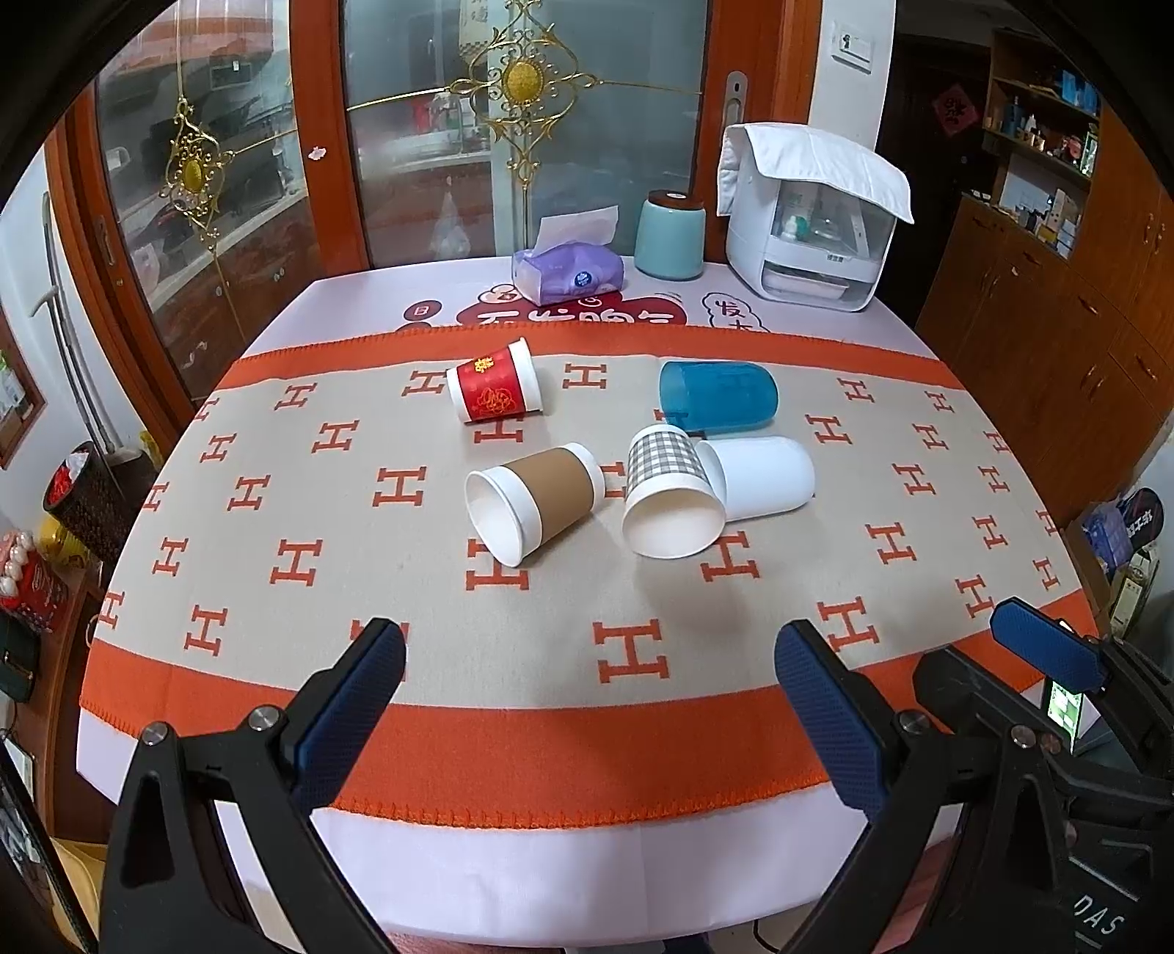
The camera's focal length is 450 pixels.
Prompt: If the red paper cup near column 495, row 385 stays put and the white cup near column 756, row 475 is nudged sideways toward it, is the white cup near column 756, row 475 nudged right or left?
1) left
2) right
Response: 1)

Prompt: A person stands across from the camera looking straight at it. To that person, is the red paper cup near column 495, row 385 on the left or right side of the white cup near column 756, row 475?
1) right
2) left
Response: 1)

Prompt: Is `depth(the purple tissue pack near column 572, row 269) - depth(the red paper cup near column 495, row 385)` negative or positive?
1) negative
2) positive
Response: 2)

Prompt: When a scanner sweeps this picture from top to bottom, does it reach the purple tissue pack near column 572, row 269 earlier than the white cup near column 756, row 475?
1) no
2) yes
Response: 2)

